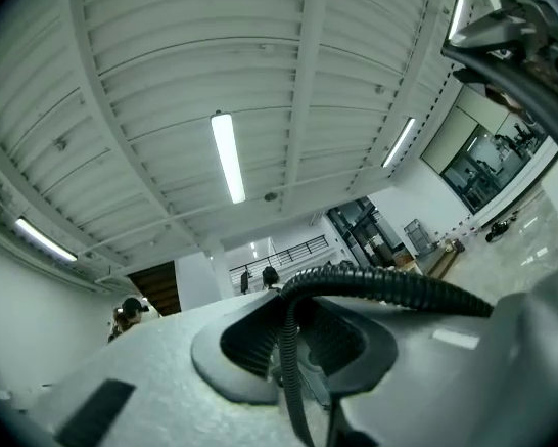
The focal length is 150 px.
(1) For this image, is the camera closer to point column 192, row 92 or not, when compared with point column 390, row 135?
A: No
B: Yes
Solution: B
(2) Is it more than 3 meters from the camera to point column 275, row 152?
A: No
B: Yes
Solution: A
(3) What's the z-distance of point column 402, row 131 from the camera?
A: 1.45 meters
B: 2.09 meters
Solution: B
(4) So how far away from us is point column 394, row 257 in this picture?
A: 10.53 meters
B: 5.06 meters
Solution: B
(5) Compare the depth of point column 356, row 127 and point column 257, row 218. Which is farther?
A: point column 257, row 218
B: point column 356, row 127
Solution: A
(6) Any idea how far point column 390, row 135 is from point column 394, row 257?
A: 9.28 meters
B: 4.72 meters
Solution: B
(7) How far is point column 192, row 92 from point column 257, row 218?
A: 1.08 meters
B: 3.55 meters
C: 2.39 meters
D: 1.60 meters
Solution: C
